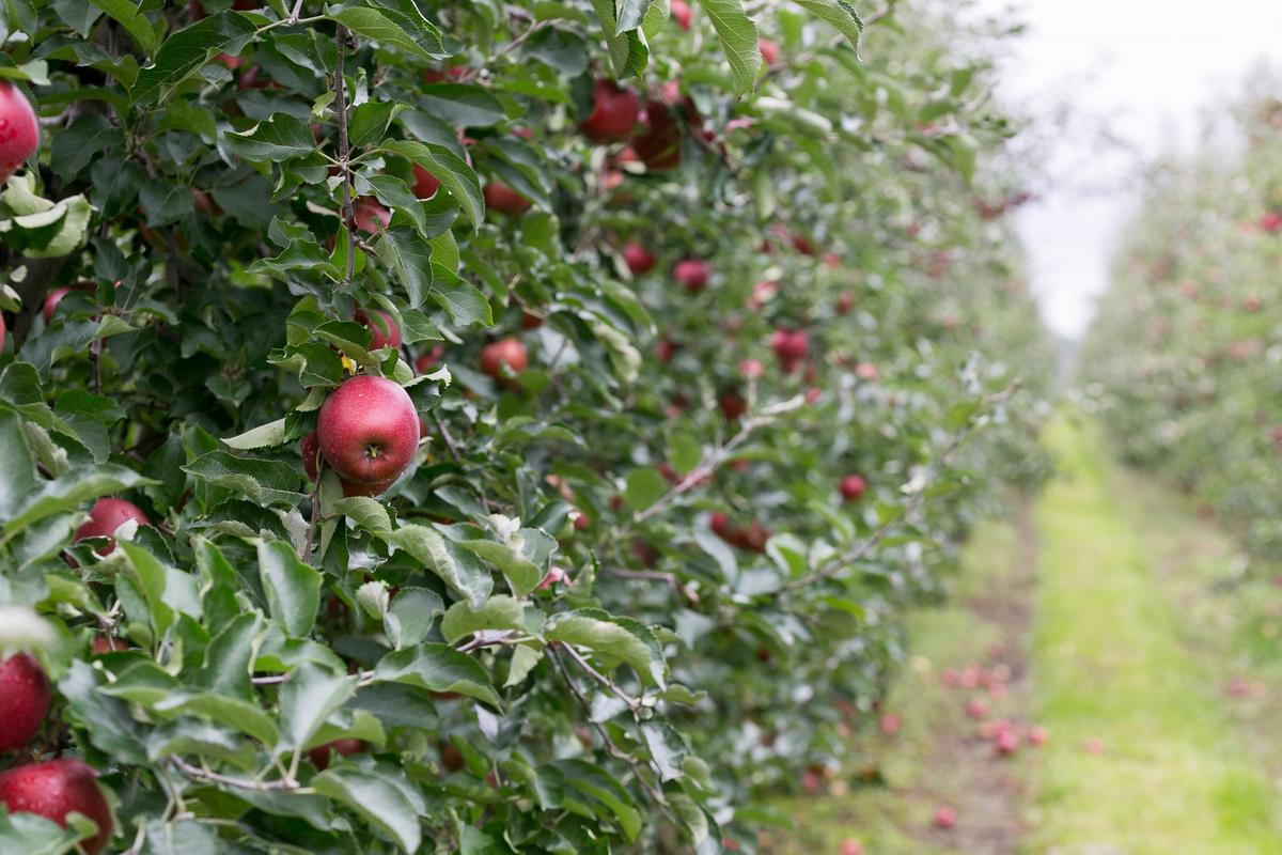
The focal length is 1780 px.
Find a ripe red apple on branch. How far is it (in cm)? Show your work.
Pixel: (368, 431)
Edge pixels: (364, 374), (372, 494)
Span in the image = √((372 - 364)² + (494 - 374)²) = 120 px
Actual span ≈ 8.8 cm
Depth = focal length · actual span / span in the image = 1780 · 8.8 / 120 = 130.5 cm
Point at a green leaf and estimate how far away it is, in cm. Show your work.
Pixel: (437, 672)
Edge pixels: (380, 659), (493, 683)
Span in the image = √((493 - 380)² + (683 - 659)²) = 116 px
Actual span ≈ 8.0 cm
Depth = focal length · actual span / span in the image = 1780 · 8.0 / 116 = 122.8 cm
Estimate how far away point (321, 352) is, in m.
1.33
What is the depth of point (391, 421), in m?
1.30
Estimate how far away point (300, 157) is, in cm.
140.1
